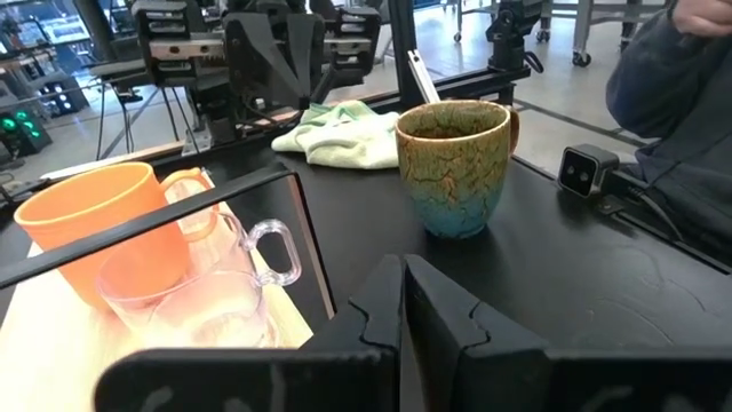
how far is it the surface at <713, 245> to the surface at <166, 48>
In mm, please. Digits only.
462
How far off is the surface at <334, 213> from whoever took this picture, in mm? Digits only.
439
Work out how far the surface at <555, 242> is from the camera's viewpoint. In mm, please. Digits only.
341
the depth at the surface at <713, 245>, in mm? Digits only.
311
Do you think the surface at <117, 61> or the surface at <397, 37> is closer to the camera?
surface at <397, 37>
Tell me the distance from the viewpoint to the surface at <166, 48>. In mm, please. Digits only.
261
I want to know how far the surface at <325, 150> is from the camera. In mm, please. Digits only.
556
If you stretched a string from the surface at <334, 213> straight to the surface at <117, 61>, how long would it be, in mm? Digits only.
954
